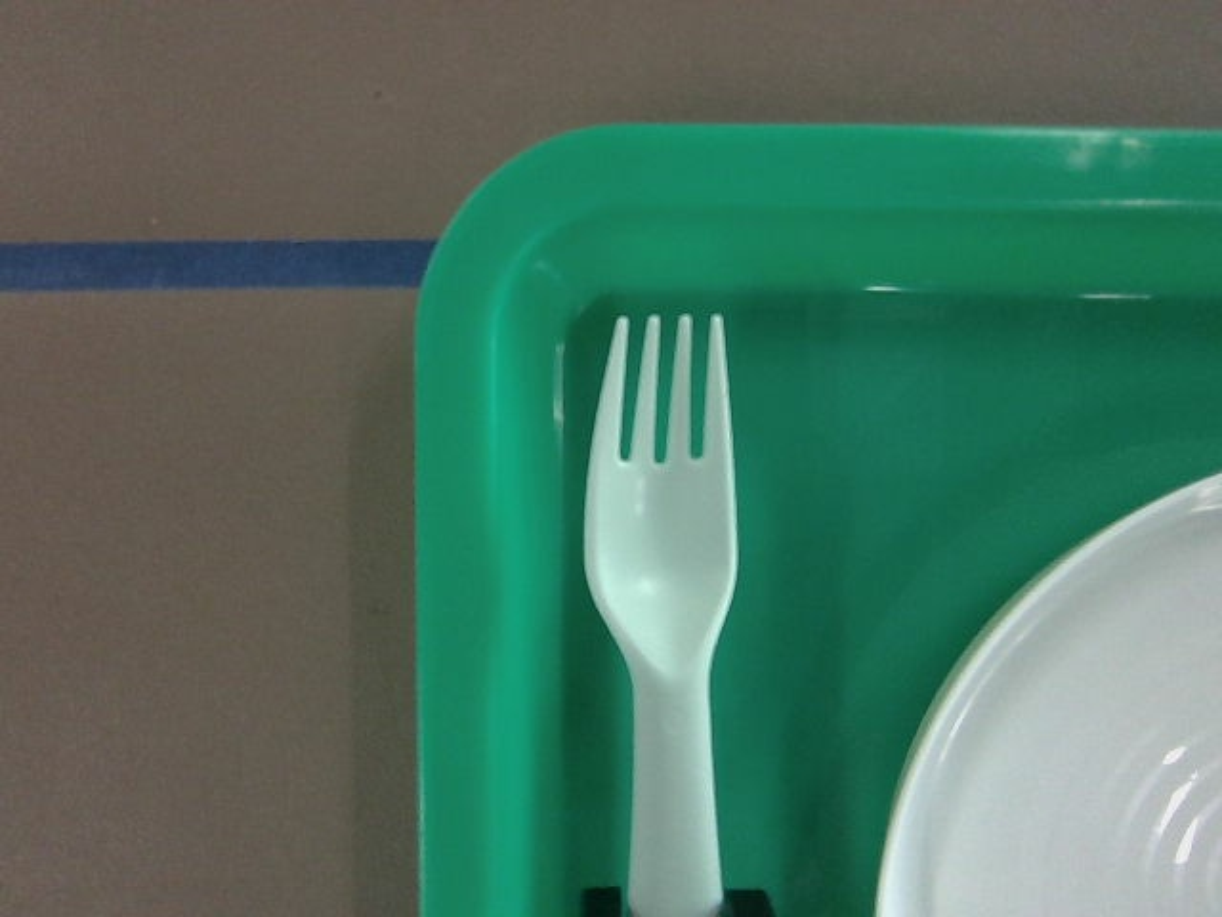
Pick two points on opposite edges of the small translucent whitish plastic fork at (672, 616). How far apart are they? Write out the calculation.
Real size ≈ 2.0 cm
Edges: (602, 616), (724, 616)
Size in the image = 724 − 602 = 122 px
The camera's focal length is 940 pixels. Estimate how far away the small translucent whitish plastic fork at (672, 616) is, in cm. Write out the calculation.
Depth = focal length × real size / size in the image = 940 × 2.0 / 122 = 15.4 cm
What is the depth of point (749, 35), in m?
0.188
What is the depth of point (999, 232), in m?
0.163
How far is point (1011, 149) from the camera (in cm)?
15.3
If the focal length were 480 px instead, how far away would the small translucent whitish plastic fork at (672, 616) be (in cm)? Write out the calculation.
Depth = focal length × real size / size in the image = 480 × 2.0 / 122 = 7.9 cm
